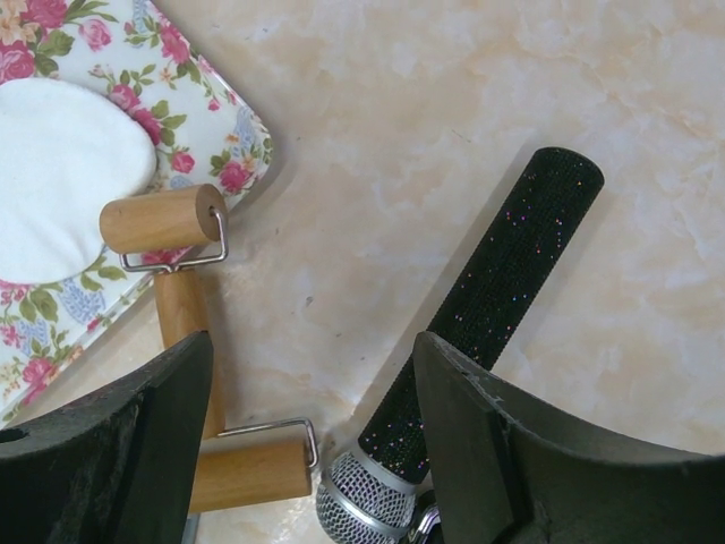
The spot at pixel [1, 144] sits 10.4 inches from the camera.
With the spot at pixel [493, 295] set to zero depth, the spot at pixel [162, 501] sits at -6.1 inches.
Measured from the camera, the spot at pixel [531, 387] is 11.4 inches away.
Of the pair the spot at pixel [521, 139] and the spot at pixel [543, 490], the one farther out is the spot at pixel [521, 139].
